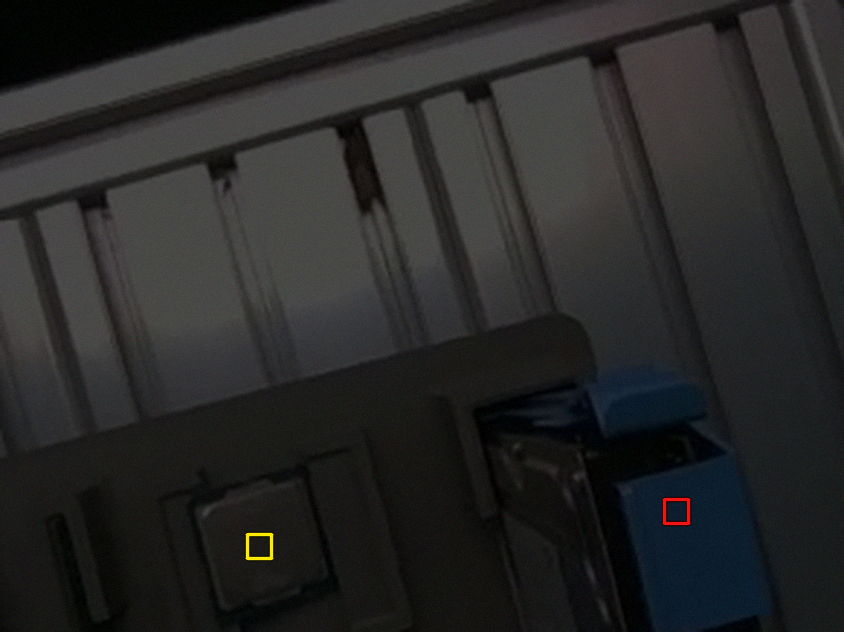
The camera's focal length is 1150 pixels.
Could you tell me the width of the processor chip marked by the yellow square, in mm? 31 millimetres
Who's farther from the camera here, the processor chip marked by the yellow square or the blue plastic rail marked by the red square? the processor chip
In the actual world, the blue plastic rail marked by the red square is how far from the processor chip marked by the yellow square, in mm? 166 millimetres
